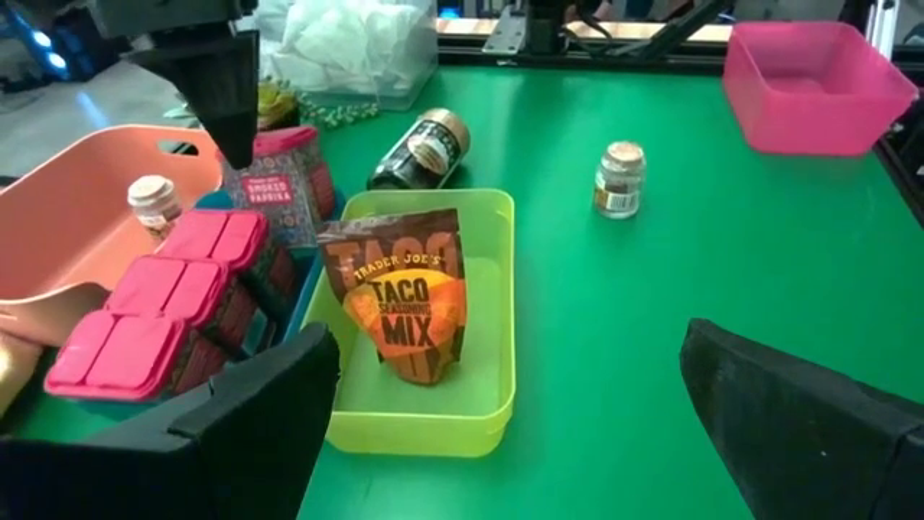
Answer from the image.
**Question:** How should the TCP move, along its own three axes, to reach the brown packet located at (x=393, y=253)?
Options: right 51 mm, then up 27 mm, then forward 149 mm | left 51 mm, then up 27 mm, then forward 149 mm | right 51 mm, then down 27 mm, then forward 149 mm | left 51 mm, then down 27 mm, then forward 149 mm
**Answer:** left 51 mm, then down 27 mm, then forward 149 mm

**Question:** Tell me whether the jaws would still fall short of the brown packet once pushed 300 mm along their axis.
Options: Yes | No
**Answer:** No

